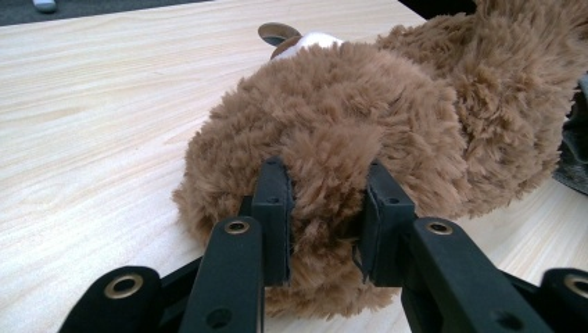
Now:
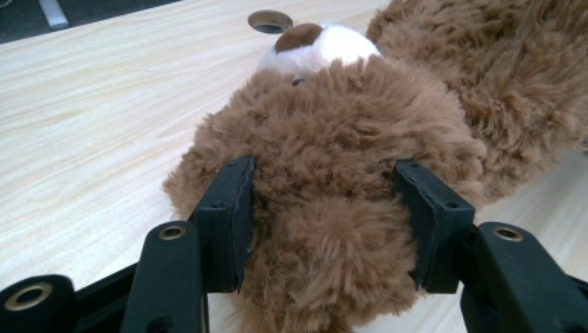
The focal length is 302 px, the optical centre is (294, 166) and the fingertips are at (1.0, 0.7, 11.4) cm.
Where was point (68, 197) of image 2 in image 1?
[66, 201]
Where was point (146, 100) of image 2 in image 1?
[153, 103]
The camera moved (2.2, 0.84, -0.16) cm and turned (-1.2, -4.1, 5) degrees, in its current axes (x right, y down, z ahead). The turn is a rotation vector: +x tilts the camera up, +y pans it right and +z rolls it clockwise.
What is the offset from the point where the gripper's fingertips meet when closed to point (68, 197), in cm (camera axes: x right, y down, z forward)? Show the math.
Match in image 1: (66, 201)
Lens distortion: small
Without the rotation = (66, 201) rotated by (1.2, 4.1, -5) degrees = (102, 211)
Parallax in x = 102 − 68 = 34 px
Pixels from centre = 102 − 294 = -192 px
Depth = (focal length × move right − pixels from centre × move ahead) / parallax = (302 × 2.2 − (-192) × (-0.16)) / 34 = (664.4 − 30.72) / 34 = 633.68 / 34 = 18.6 cm
Right of the camera ≈ -14.1 cm
Down from the camera ≈ 1.9 cm
From the fingertips = (right, down, depth) − fingertips = (-14.1, 1.9, 18.6) − (1.0, 0.7, 11.4) = (-15.1, 1.2, 7.2) cm
Between the fingers? no
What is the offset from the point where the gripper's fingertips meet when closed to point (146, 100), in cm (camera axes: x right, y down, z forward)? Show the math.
Match in image 1: (153, 103)
Lens distortion: small
Without the rotation = (153, 103) rotated by (1.2, 4.1, -5) degrees = (173, 110)
Parallax in x = 173 − 146 = 27 px
Pixels from centre = 173 − 294 = -121 px
Depth = (focal length × move right − pixels from centre × move ahead) / parallax = (302 × 2.2 − (-121) × (-0.16)) / 27 = (664.4 − 19.36) / 27 = 645.04 / 27 = 23.9 cm
Right of the camera = (x − centre x) × depth / focal length = (146 − 294) × 23.9 / 302 = -11.7 cm
Down from the camera = (y − centre y) × depth / focal length = (100 − 166) × 23.9 / 302 = -5.2 cm
From the fingertips = (right, down, depth) − fingertips = (-11.7, -5.2, 23.9) − (1.0, 0.7, 11.4) = (-12.7, -5.9, 12.5) cm
Between the fingers? no
